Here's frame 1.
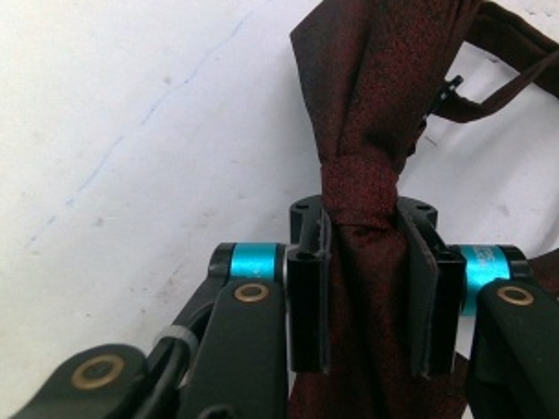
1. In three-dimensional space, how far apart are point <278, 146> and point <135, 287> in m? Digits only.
0.059
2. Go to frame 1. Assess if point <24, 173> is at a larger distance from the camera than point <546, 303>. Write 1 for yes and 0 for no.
1
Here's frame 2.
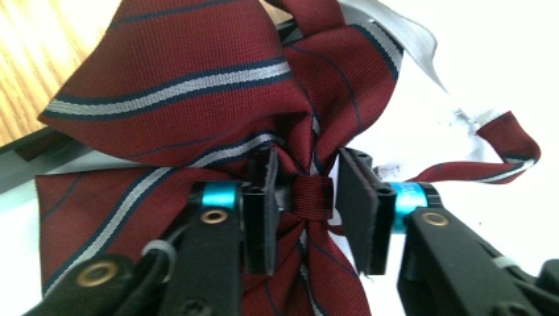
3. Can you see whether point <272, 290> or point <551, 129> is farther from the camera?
point <551, 129>
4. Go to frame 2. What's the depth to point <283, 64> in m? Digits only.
0.071
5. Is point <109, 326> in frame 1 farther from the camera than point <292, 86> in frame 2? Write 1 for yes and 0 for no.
1
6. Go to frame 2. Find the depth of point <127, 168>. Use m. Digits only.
0.087
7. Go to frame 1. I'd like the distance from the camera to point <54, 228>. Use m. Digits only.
0.121
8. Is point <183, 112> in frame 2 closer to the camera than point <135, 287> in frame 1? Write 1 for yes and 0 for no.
1
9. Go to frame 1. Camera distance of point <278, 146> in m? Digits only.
0.127
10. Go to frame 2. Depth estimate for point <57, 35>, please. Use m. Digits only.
0.099
